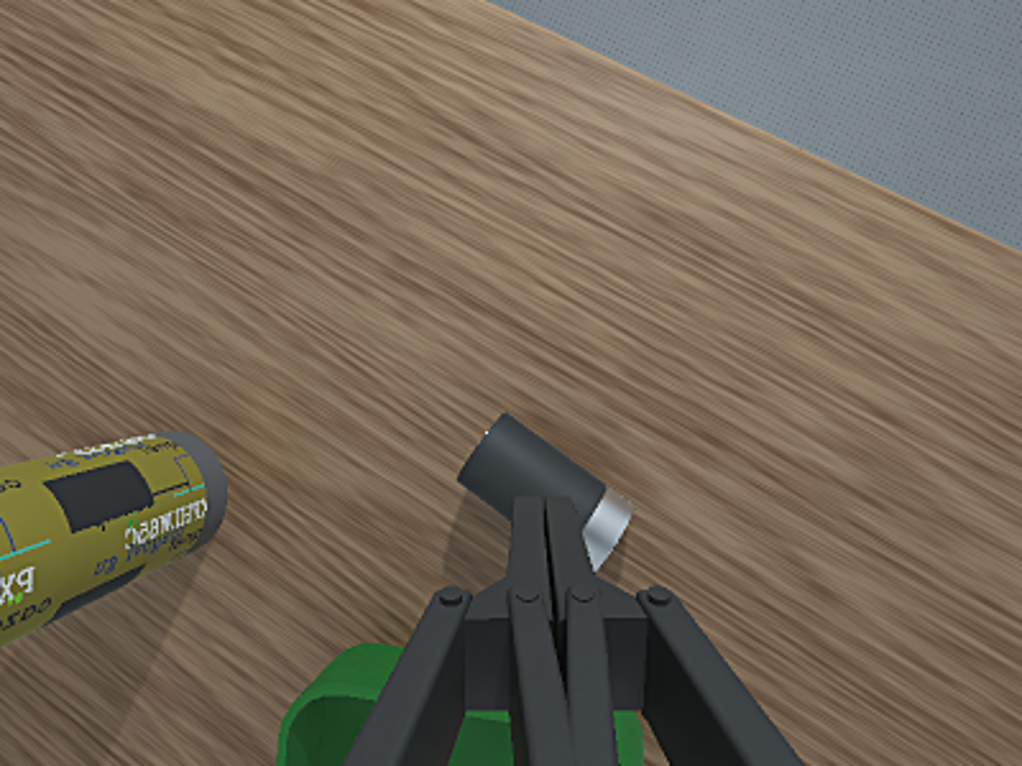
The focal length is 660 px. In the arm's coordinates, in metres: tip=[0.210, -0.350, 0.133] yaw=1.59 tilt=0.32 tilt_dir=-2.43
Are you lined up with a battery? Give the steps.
Battery: pixel (542, 473)
Going straight down, the gripper lands at: (570, 475)
Offset right in the picture: about -0.009 m
Offset up in the picture: about 0.001 m
Picture right, in the arm's axes = (cos(yaw), sin(yaw)) = (cos(1.59), sin(1.59)) = (-0.019, 1.000)
Picture up, in the arm's axes = (-sin(yaw), cos(yaw)) = (-1.000, -0.019)
Move = offset right * picture right + offset up * picture up = -0.009 * (-0.019, 1.000) + 0.001 * (-1.000, -0.019) = (-0.001, -0.009) m
Goal = tip + move = (0.210, -0.350) + (-0.001, -0.009) = (0.209, -0.359) m
Distance to move = sqrt((-0.001)^2 + (-0.009)^2) = 0.009 m
Lined up (within 0.02 m)? 0.009 < 0.02, so yes
